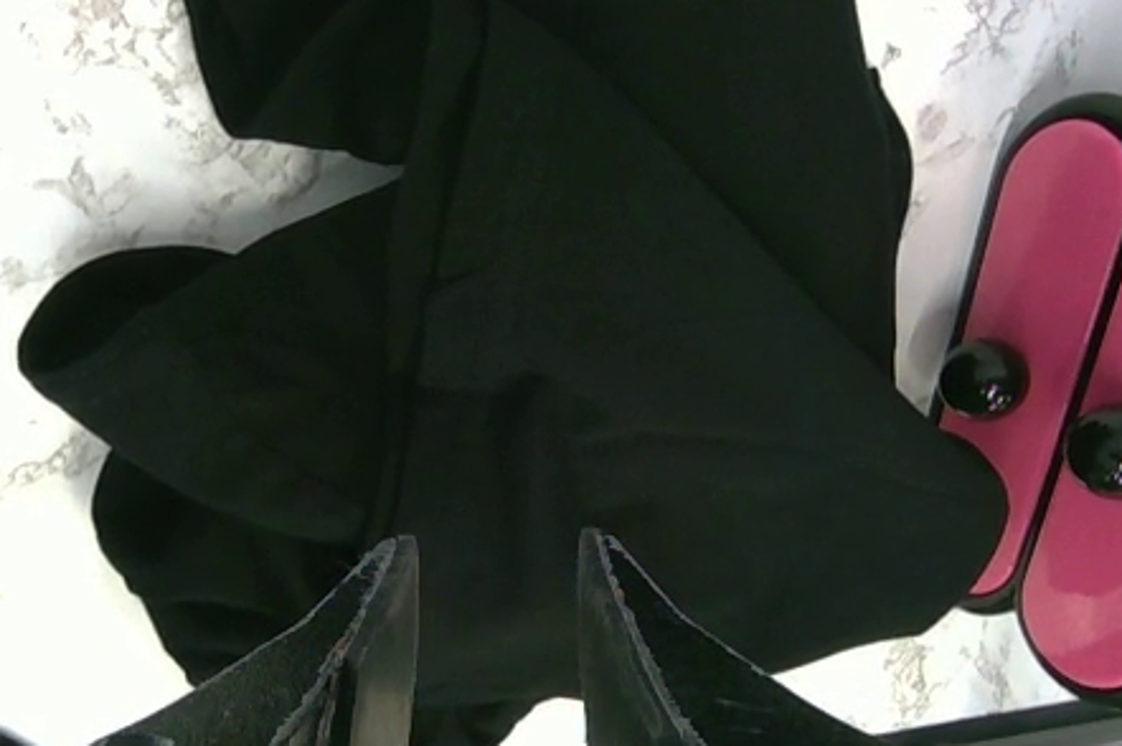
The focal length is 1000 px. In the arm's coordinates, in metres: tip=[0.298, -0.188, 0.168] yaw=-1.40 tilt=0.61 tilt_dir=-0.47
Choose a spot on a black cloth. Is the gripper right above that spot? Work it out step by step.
Black cloth: pixel (610, 305)
Going straight down, the gripper lands at: (307, 327)
Error right in the image ≈ 0.068 m
Error up in the image ≈ 0.008 m
Image right, in the arm's axes = (cos(yaw), sin(yaw)) = (cos(-1.40), sin(-1.40)) = (0.170, -0.985)
Image up, in the arm's axes = (-sin(yaw), cos(yaw)) = (0.985, 0.170)
Move = error right × image right + error up × image up = 0.068 × (0.170, -0.985) + 0.008 × (0.985, 0.170) = (0.019, -0.066) m
Target = tip + move = (0.298, -0.188) + (0.019, -0.066) = (0.317, -0.254) m
Length of the move = √(0.019² + (-0.066)²) = 0.069 m
Lined up (within 0.02 m)? 0.069 ≥ 0.02, so no
